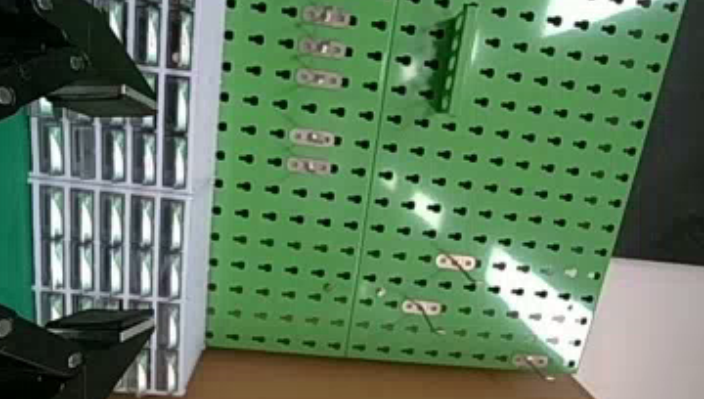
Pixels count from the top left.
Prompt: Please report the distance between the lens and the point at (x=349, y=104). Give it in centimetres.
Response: 74.5

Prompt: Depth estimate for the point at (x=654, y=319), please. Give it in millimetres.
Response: 1022

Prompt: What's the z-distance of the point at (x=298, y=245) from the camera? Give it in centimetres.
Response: 81.0

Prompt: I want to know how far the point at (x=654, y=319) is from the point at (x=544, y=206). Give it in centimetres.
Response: 50.2

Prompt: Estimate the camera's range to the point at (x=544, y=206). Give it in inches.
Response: 32.0

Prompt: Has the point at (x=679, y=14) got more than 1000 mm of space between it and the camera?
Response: No

